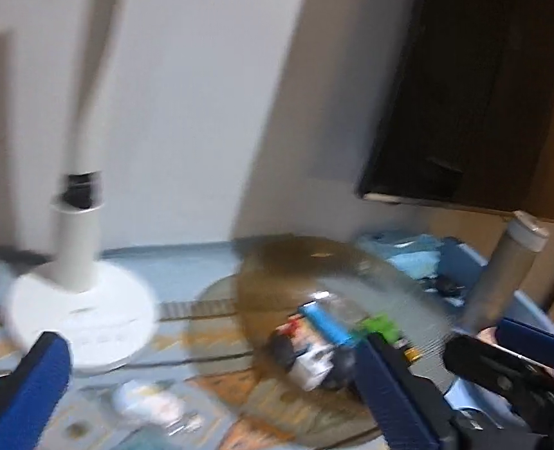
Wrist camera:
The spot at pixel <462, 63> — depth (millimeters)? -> It's about 417 mm away.
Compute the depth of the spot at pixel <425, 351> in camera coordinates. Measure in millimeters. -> It's about 435 mm away.
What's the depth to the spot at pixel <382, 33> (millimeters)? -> I'd estimate 464 mm.
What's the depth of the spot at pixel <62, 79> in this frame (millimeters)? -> Looks like 325 mm.
